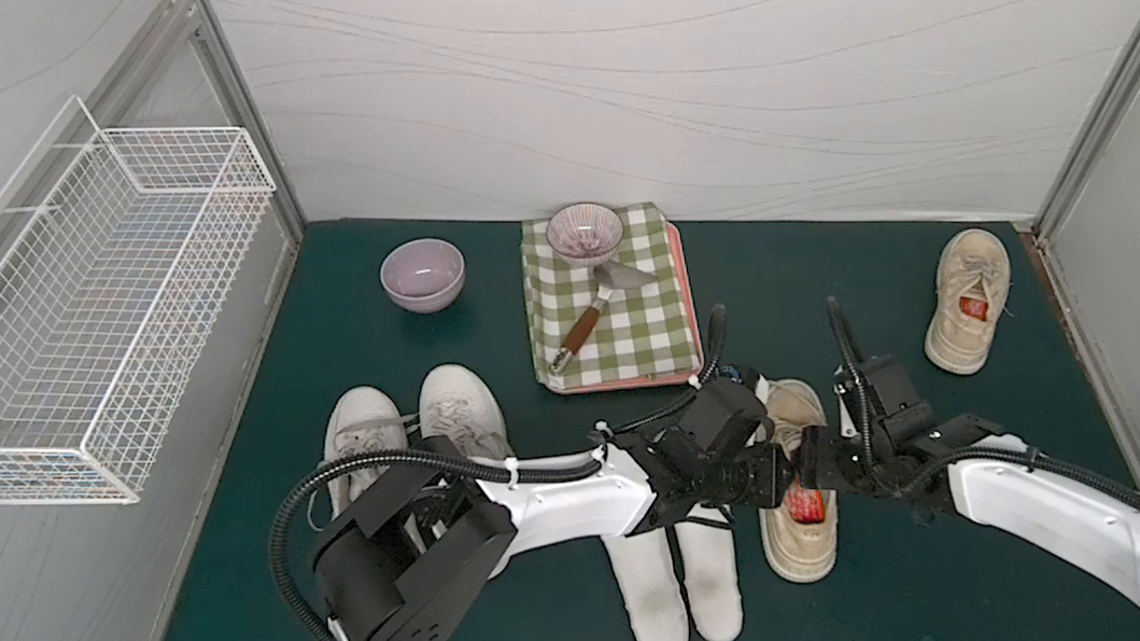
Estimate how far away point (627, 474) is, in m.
0.645
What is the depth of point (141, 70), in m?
0.843
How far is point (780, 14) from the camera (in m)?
0.993
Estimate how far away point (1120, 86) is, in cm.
104.7
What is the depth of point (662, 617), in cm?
85.2
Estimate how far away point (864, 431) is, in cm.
73.6
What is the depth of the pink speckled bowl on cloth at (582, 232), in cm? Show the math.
Physical span ≈ 11.9 cm
Opposite edges: (543, 232), (622, 232)
Span in pixels = 622 − 543 = 79 px
Focal length ≈ 790 px
Depth = focal length × physical span ÷ span in pixels = 790 × 11.9 ÷ 79 = 119.0 cm
